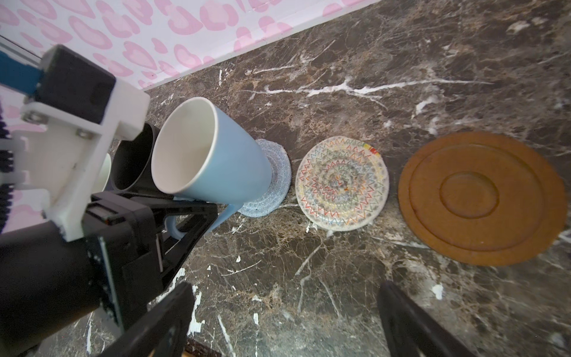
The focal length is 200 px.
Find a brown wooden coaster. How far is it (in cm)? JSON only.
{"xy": [482, 200], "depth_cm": 17.0}
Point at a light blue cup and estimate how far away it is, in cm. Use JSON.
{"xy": [209, 161], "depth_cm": 15.1}
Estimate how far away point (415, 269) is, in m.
0.184
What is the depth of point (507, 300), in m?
0.155
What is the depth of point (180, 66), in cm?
49.2
